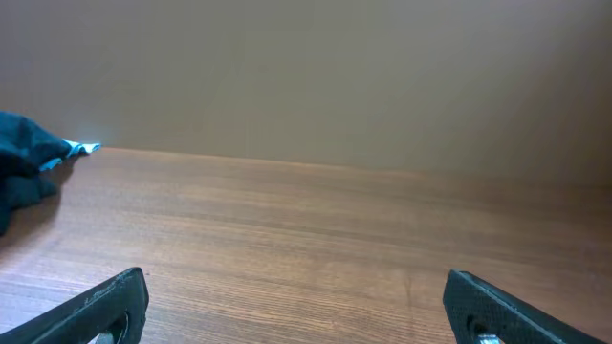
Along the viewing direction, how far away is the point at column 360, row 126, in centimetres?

58.9 centimetres

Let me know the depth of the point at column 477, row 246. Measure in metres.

0.405 metres

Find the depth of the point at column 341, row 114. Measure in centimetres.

58.3 centimetres

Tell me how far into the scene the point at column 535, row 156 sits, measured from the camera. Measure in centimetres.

55.7 centimetres

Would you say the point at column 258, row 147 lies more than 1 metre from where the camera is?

No

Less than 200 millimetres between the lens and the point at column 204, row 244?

No

